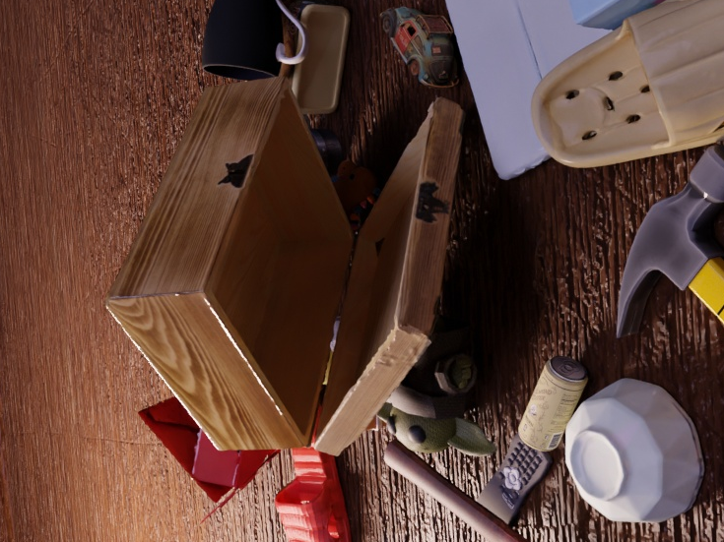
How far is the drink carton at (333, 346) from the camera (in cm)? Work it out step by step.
Opposite edges: (336, 319), (373, 428)
Physical size ≈ 13.1 cm
Size in the image = sqrt((373 - 336)^2 + (428 - 319)^2) = 115 px
Focal length ≈ 900 px
Distance from the camera = focal length * physical size / size in the image = 900 * 13.1 / 115 = 102.5 cm
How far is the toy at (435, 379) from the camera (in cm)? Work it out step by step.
Opposite edges: (437, 320), (437, 452)
Physical size ≈ 13.2 cm
Size in the image = 452 - 320 = 132 px
Distance from the camera = focal length * physical size / size in the image = 900 * 13.2 / 132 = 90.0 cm
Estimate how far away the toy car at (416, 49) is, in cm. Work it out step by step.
Opposite edges: (401, 6), (453, 86)
Physical size ≈ 9.2 cm
Size in the image = sqrt((453 - 401)^2 + (86 - 6)^2) = 95 px
Distance from the camera = focal length * physical size / size in the image = 900 * 9.2 / 95 = 87.2 cm
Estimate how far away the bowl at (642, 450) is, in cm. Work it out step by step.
Opposite edges: (634, 379), (634, 523)
Physical size ≈ 11.5 cm
Size in the image = 523 - 379 = 144 px
Distance from the camera = focal length * physical size / size in the image = 900 * 11.5 / 144 = 71.9 cm
